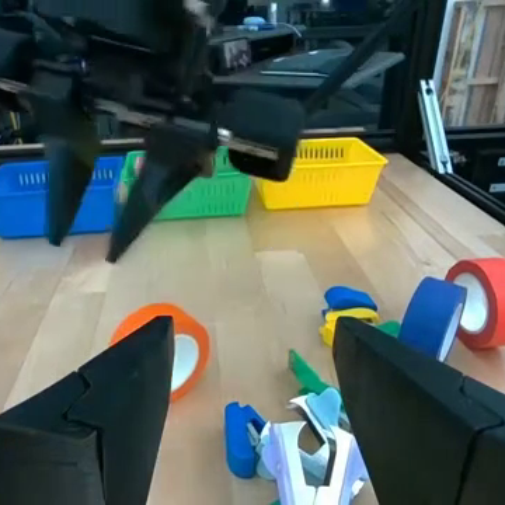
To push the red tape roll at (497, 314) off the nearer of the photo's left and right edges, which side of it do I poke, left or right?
left
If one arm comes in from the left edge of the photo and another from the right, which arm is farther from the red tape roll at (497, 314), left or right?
left
